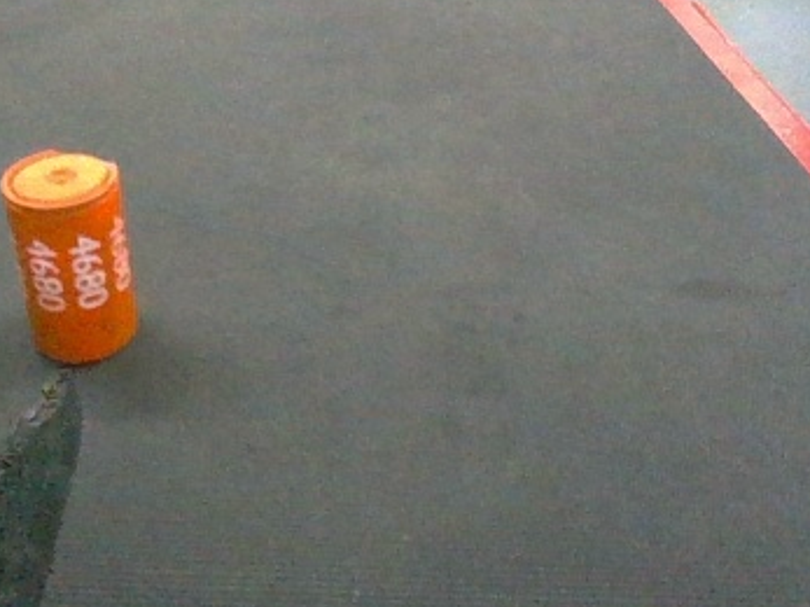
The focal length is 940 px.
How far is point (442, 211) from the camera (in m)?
0.509
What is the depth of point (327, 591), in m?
0.307
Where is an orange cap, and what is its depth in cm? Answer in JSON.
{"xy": [71, 260], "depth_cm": 36.4}
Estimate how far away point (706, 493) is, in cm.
34.3
